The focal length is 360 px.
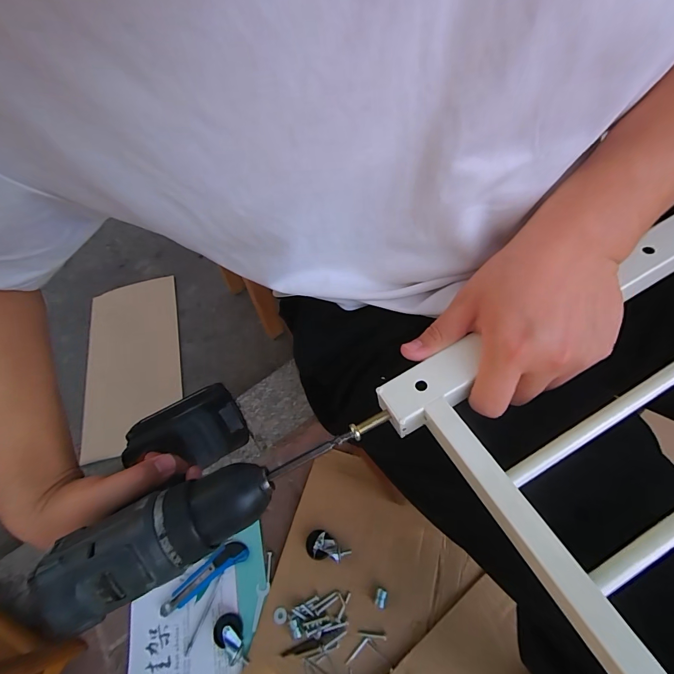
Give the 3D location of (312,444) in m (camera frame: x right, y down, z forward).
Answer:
(-0.051, 0.224, 0.754)

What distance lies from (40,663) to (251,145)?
0.786m

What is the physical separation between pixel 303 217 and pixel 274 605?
65.9 centimetres

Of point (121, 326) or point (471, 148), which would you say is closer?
point (471, 148)

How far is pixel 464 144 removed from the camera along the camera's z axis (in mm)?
205

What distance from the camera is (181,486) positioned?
230mm

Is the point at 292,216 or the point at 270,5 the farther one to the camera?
the point at 292,216

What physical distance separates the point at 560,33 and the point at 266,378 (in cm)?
78.2

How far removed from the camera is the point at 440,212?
0.243 meters

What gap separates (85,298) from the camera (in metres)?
1.019

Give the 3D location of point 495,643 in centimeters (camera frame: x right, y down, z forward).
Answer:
(24.9, 48.2, 56.8)

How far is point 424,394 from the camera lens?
0.778 feet

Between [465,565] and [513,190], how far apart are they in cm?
63.8

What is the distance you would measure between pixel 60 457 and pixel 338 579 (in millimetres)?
510

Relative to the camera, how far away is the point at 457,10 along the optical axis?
16.1cm

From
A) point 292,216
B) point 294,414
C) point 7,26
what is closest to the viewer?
point 7,26

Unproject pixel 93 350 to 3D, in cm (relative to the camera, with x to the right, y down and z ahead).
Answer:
(-66.8, 3.7, 99.0)

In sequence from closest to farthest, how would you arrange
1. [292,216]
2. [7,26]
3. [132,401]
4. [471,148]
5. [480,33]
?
[7,26]
[480,33]
[471,148]
[292,216]
[132,401]

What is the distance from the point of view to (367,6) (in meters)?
0.151

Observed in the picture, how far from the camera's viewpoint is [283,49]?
0.532 feet

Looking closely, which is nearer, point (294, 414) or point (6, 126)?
point (6, 126)

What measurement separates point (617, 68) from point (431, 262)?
0.464 feet

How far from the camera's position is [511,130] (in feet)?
0.667
